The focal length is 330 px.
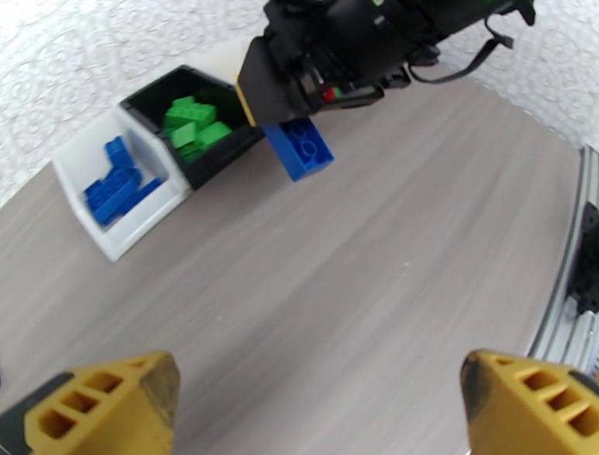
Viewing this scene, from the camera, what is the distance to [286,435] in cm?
23.5

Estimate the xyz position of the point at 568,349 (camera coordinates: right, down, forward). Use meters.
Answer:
(0.312, 0.148, 0.252)

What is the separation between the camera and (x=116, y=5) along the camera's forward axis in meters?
0.371

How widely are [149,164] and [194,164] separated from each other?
77 millimetres

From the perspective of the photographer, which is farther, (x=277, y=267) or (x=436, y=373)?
(x=277, y=267)

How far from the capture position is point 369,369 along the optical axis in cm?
26.7

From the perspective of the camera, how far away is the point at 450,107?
1.577 ft

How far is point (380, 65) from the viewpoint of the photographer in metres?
0.153

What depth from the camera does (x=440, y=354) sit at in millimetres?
271

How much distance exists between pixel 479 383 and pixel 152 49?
0.654m

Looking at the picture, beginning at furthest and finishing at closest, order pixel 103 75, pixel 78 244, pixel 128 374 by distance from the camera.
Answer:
pixel 103 75 > pixel 78 244 > pixel 128 374

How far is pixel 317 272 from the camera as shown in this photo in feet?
1.058

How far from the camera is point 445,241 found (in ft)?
1.113

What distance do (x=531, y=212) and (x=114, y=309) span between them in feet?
1.747

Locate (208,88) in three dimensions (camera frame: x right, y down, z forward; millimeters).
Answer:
(-125, -187, 399)

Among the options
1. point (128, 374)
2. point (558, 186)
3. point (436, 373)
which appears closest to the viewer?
point (128, 374)

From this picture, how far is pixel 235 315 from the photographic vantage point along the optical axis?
11.73 inches

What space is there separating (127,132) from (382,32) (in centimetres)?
36.0

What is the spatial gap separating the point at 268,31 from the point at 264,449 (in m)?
0.316

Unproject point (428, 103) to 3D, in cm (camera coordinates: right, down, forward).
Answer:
(21.5, -20.6, 48.3)

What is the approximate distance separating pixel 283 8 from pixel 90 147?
13.88 inches

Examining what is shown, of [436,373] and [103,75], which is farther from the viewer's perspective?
[103,75]

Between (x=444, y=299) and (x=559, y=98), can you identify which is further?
(x=559, y=98)
